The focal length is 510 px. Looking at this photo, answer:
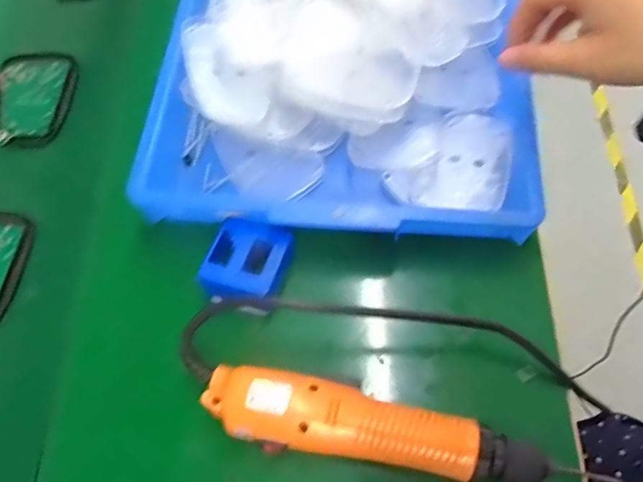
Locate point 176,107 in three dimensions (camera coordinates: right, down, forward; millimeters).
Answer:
(-109, -101, 398)

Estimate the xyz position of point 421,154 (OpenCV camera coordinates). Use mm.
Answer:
(79, -68, 392)

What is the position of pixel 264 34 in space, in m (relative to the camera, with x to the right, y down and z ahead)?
(-0.044, -0.162, 0.407)

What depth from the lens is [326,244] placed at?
384mm

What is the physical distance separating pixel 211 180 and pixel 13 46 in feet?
0.953

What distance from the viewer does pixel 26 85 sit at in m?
0.463

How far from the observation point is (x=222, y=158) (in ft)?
1.332

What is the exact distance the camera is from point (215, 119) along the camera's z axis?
1.318ft

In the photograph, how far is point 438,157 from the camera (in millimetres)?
390

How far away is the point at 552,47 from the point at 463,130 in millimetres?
108

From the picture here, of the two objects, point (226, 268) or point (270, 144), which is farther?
point (270, 144)

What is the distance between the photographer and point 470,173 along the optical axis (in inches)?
14.92

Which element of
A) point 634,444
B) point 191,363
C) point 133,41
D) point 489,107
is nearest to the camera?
point 191,363

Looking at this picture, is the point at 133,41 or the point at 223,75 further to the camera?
the point at 133,41

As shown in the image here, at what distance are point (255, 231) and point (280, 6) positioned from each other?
19.1 centimetres

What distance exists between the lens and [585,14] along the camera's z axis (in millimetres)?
283

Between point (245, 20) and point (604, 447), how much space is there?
0.490 meters

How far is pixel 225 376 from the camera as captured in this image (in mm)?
316

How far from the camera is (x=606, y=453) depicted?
17.28 inches

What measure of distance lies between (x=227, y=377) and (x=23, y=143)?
28.2cm

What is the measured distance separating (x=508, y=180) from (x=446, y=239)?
0.063 meters

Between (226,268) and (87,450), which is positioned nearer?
(226,268)

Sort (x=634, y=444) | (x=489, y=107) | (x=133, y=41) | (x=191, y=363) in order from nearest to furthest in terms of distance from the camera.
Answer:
(x=191, y=363) < (x=489, y=107) < (x=634, y=444) < (x=133, y=41)
